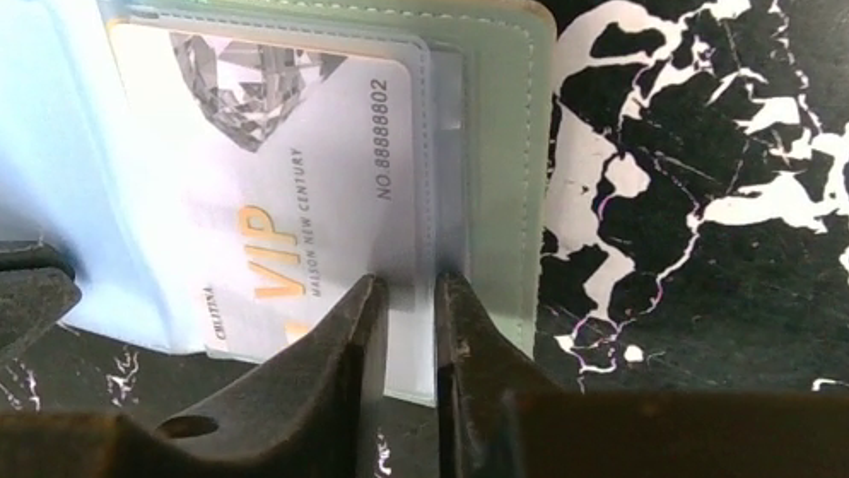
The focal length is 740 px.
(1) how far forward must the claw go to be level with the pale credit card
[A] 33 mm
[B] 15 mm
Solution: [B]
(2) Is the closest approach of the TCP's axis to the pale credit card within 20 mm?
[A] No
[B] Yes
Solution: [A]
